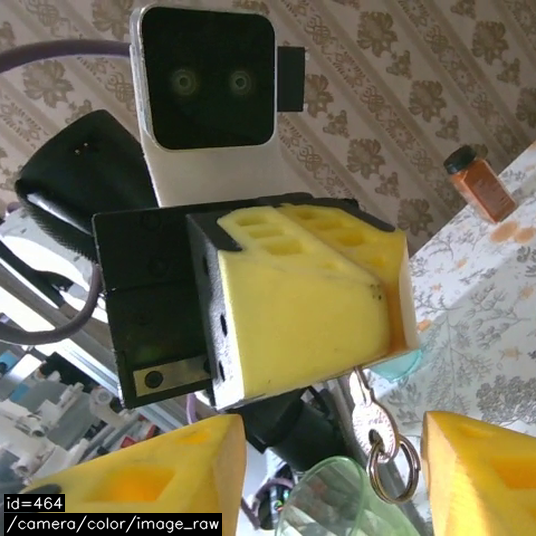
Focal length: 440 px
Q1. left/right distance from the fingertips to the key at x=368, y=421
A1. Right: 8 millimetres.

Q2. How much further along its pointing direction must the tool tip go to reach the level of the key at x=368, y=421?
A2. About 7 millimetres.

